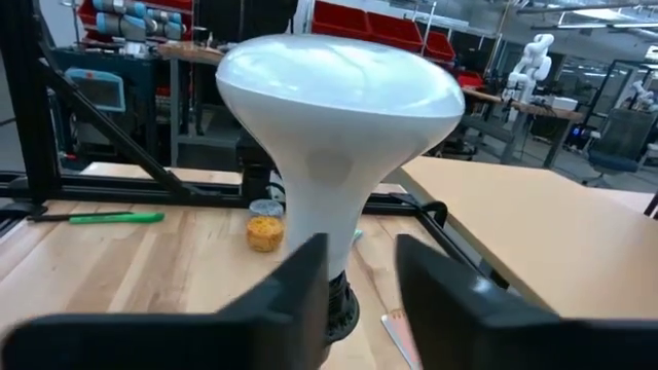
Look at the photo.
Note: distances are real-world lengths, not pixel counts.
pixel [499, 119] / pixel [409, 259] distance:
3.909m
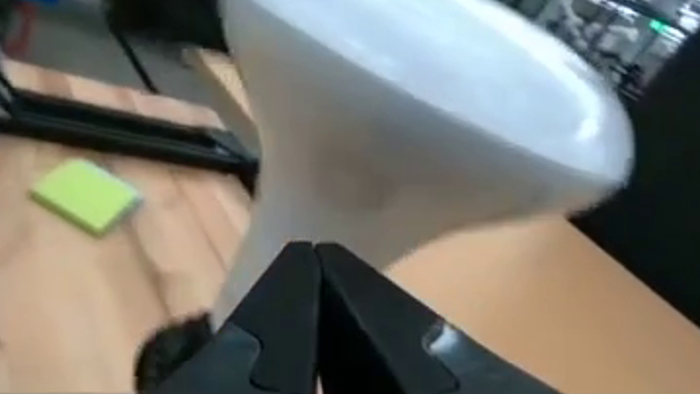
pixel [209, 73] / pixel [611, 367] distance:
0.706m
